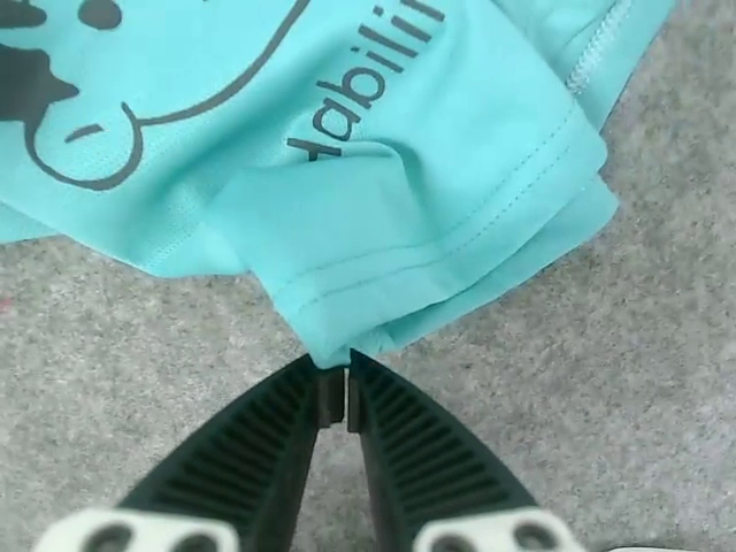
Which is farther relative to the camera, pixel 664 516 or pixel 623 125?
pixel 664 516

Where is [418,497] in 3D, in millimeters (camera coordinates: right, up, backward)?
(6, -36, -84)

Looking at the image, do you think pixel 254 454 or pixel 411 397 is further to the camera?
pixel 411 397

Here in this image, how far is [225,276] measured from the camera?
0.589 ft

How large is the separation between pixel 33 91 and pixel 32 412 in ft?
0.376

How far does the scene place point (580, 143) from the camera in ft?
0.510

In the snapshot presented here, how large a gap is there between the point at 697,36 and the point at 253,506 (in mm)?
191

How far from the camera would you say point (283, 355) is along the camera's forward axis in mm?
191

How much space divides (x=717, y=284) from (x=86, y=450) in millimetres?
248

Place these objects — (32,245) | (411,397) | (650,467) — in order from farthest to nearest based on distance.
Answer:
(650,467) → (32,245) → (411,397)

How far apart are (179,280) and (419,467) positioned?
0.120 m

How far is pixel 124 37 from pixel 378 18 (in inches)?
2.73

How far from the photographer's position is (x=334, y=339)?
0.131 meters

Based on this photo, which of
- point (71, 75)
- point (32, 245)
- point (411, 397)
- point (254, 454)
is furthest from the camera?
point (32, 245)

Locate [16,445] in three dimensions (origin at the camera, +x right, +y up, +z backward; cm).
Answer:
(-13.4, -6.3, -19.2)

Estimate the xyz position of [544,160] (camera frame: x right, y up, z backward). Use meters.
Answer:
(0.049, 0.035, -0.155)

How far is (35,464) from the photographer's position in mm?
195

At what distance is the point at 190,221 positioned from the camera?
15.6 cm

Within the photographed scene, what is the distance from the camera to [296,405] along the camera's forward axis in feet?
0.353

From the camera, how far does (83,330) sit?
0.180 m

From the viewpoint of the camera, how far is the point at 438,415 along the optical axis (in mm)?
105

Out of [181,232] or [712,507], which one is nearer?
[181,232]
